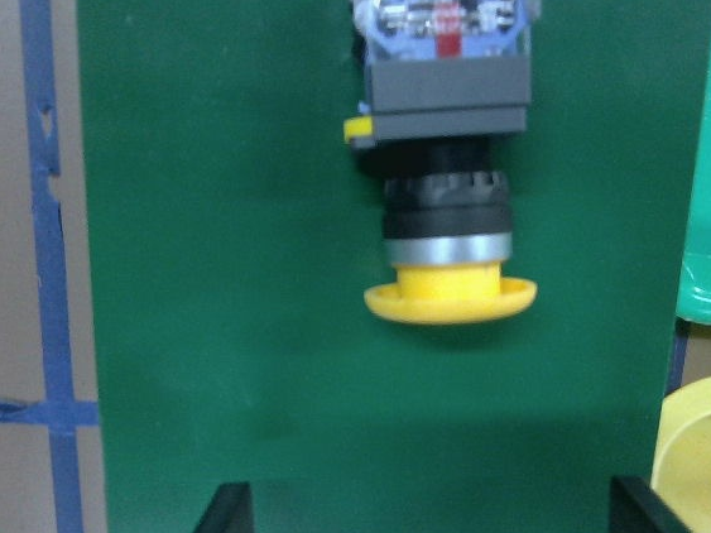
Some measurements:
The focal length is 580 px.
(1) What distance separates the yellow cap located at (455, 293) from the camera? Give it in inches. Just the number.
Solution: 5.1
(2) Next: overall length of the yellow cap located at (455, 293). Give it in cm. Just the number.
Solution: 4.1
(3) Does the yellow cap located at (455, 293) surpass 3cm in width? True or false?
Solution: false
